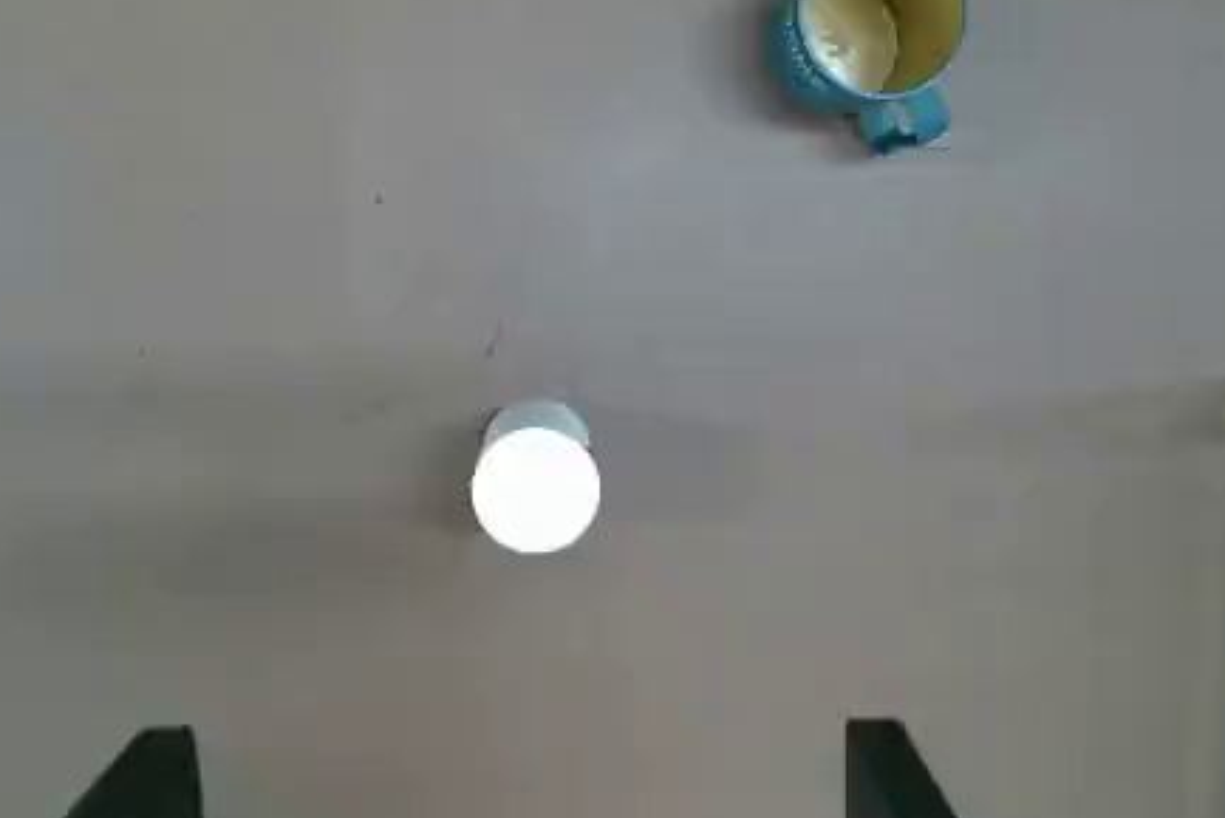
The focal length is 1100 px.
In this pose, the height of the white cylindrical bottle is 11.9 centimeters.
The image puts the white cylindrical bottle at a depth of 48.8 centimeters.
